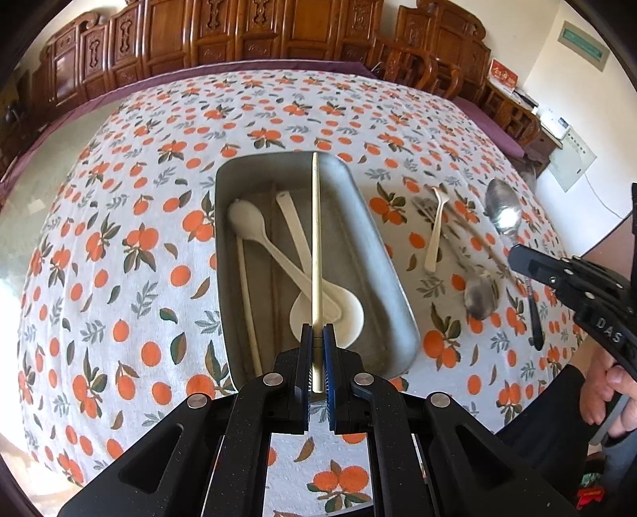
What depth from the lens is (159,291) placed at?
0.188m

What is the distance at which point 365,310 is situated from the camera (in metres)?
0.211

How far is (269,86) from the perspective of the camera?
0.405 meters

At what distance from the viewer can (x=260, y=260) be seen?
0.708ft

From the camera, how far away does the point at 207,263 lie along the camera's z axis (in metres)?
0.207

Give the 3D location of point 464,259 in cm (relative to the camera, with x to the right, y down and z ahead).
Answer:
(17.8, -1.4, 26.0)

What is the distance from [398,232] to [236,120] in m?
0.302

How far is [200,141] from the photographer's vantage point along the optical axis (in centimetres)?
28.8

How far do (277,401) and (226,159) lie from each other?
0.962 ft

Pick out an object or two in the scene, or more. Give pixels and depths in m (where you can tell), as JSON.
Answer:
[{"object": "pale wooden chopstick", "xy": [315, 238]}, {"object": "grey metal tray", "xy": [392, 278], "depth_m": 0.171}]

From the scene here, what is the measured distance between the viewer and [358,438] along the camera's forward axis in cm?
15.9

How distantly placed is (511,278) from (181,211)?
425mm

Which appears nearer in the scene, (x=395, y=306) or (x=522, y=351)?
(x=395, y=306)

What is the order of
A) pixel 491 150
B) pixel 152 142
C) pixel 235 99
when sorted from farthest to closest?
1. pixel 491 150
2. pixel 235 99
3. pixel 152 142

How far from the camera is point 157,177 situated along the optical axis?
248 millimetres

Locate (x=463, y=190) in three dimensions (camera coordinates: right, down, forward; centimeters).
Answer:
(23.3, -12.9, 32.9)

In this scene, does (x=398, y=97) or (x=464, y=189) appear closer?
(x=464, y=189)

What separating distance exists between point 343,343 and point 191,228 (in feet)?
0.599
